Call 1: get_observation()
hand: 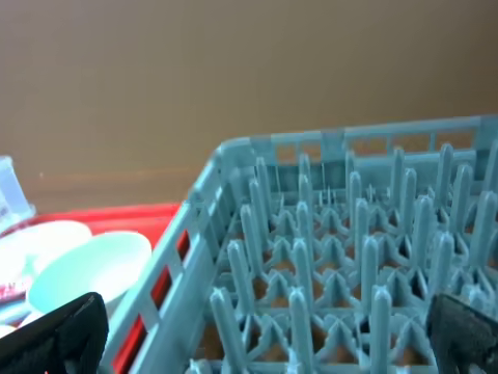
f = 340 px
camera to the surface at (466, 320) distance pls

0.075 meters.

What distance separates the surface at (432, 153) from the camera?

0.422 meters.

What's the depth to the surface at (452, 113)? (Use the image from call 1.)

0.542 meters.

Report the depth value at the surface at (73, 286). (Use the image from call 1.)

0.376 meters.

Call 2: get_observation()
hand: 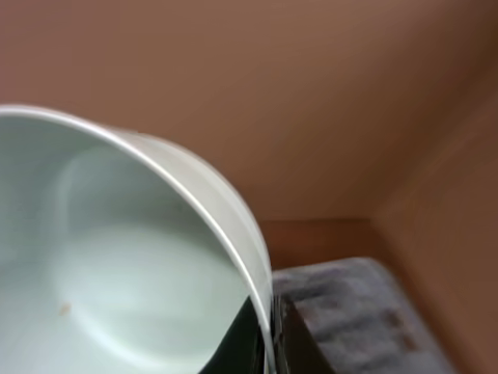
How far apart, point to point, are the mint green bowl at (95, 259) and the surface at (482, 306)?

0.601 meters.

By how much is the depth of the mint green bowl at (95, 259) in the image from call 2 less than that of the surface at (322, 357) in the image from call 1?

0.120 meters.

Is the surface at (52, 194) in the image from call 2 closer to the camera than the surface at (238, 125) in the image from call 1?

Yes.

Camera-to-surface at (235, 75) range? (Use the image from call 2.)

0.373 meters.

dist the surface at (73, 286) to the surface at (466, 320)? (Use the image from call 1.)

0.394 meters.

